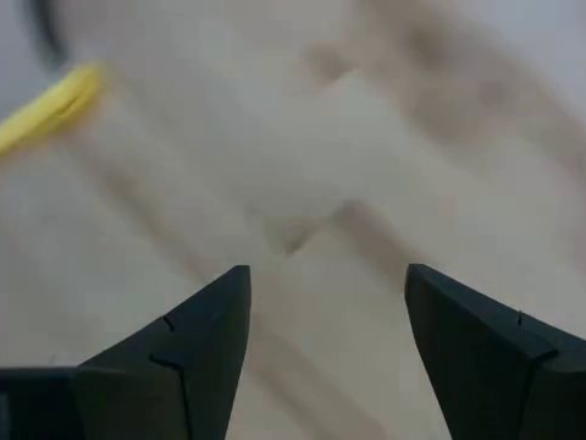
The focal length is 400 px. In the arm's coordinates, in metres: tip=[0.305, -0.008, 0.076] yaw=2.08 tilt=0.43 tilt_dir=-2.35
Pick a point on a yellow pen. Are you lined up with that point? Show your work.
Yellow pen: at (10, 128)
Spot straight below the gripper: (343, 267)
Gap right in the image ≈ -0.168 m
Gap up in the image ≈ 0.070 m
Image right, in the arm's axes = (cos(yaw), sin(yaw)) = (cos(2.08), sin(2.08)) = (-0.487, 0.873)
Image up, in the arm's axes = (-sin(yaw), cos(yaw)) = (-0.873, -0.487)
Move = gap right × image right + gap up × image up = -0.168 × (-0.487, 0.873) + 0.070 × (-0.873, -0.487) = (0.021, -0.181) m
New position = tip + move = (0.305, -0.008) + (0.021, -0.181) = (0.326, -0.189) m
Length of the move = √(0.021² + (-0.181)²) = 0.182 m
Lined up (within 0.02 m)? 0.182 ≥ 0.02, so no
